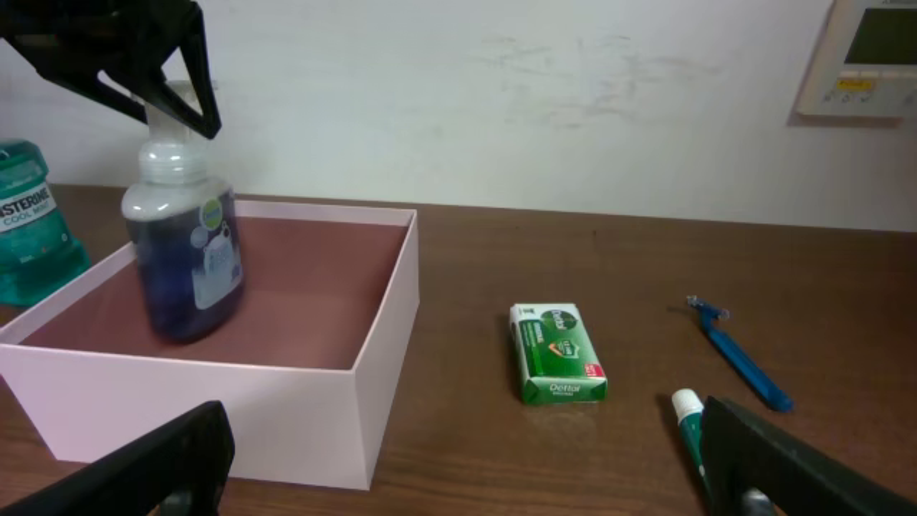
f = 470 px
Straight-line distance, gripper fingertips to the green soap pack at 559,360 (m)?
0.244
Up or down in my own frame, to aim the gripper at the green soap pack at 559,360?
down
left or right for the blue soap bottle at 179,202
left
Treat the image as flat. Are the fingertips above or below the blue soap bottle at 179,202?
below
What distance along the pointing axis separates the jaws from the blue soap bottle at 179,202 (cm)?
21.4
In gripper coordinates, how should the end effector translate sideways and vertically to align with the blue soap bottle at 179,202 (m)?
left 0.180; down 0.022
